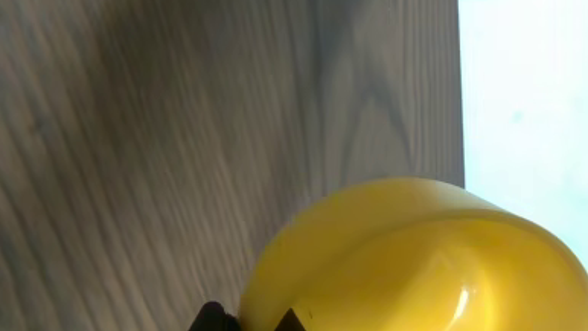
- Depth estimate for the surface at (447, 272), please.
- 118mm
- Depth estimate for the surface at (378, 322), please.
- 118mm
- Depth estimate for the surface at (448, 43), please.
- 361mm
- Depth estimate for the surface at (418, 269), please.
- 117mm
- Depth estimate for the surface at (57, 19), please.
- 195mm
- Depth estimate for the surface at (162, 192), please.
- 253mm
